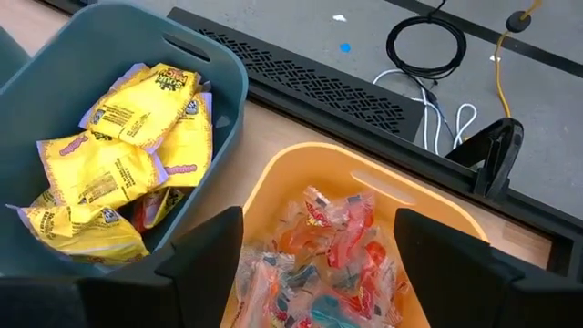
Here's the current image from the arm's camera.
Query: By how much, and which way, is the yellow bin at (373, 173) off to the side of the gripper? Round it. Don't use digits.
Result: four centimetres right
Query: Determine the axial distance between the fingertips and the yellow bin at (373, 173). Round it. Don't use digits.
Result: eight centimetres
